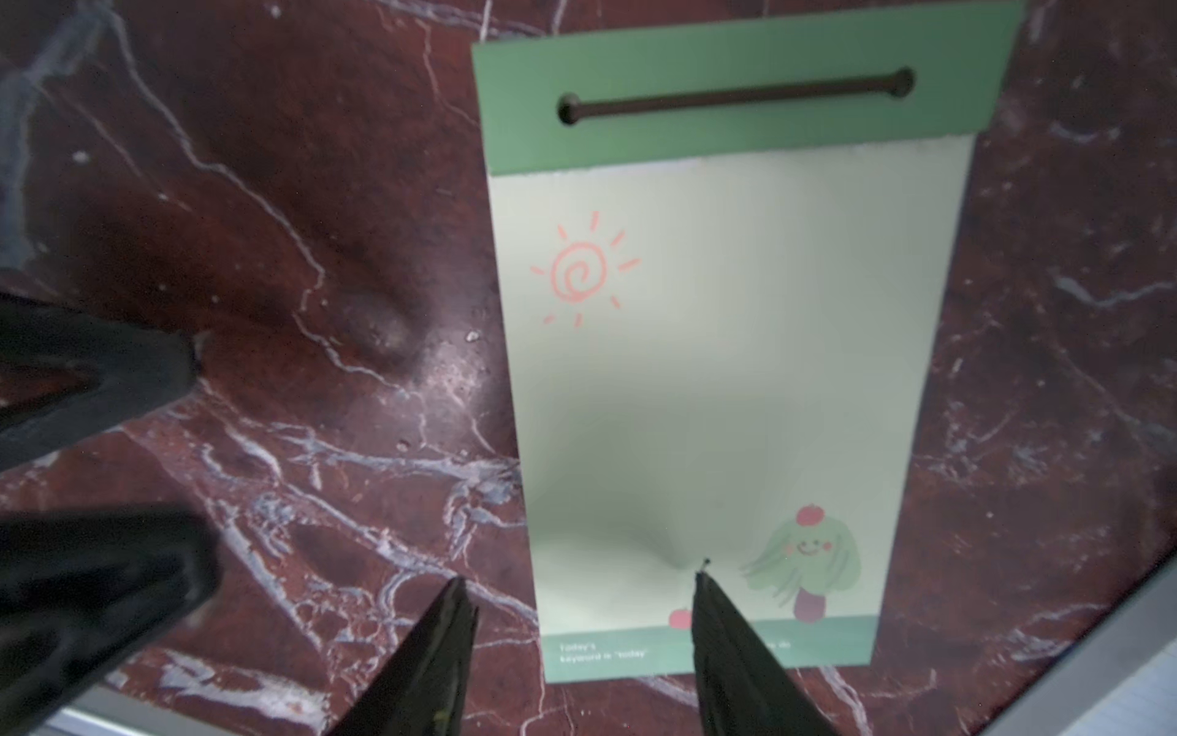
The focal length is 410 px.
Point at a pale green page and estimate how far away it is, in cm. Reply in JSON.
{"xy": [717, 389], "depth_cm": 9.0}
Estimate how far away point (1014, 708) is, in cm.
14.0
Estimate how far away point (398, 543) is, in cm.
12.0
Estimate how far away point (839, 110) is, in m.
0.07
